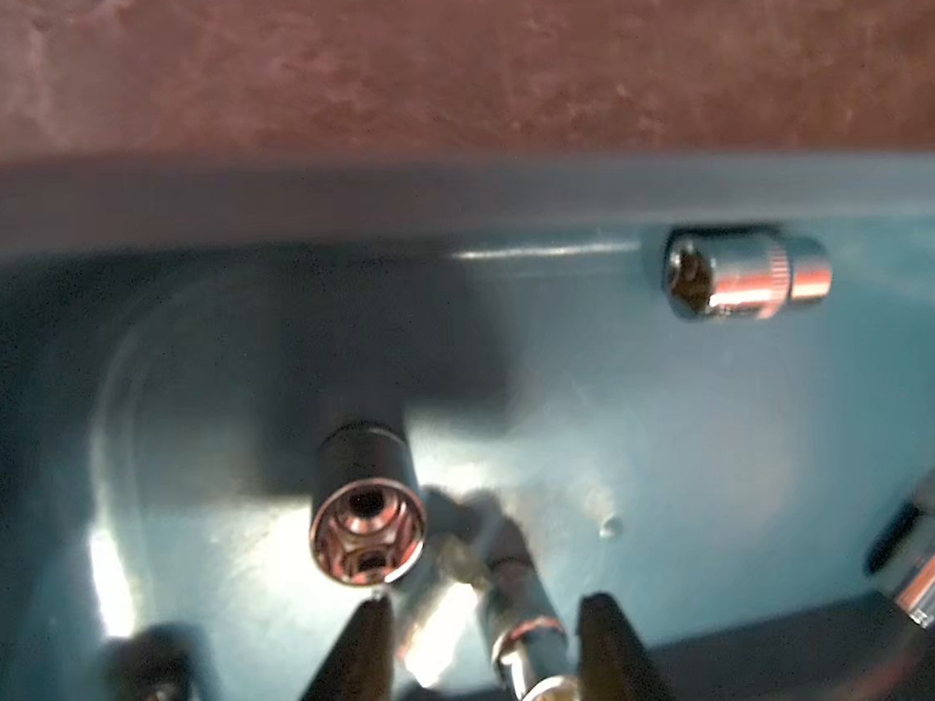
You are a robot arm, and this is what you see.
<question>With 2cm more along my pointing direction, would I still be short of the short socket seen at [749, 271]?</question>
<answer>yes</answer>
<question>Alignment to the slim socket seen at [535, 666], two components please: lateral and vertical. In centimetres, please.</question>
<answer>right 1.0cm, down 1.5cm</answer>
<question>how far left or right do the fingers have to go to be in line with the short socket seen at [749, 271]
In centimetres, please.</question>
<answer>right 5.2cm</answer>
<question>left/right distance from the fingertips to the dark socket seen at [368, 511]
In centimetres, please.</question>
<answer>left 2.0cm</answer>
<question>Depth reading at the dark socket seen at [368, 511] (centimetres)?</question>
<answer>9.4cm</answer>
